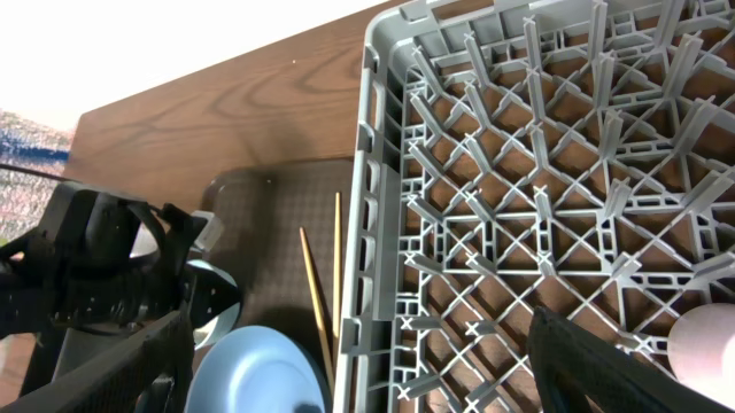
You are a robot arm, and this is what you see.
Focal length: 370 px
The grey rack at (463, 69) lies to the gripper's right.
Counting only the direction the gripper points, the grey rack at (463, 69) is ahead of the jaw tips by 39.6 centimeters.
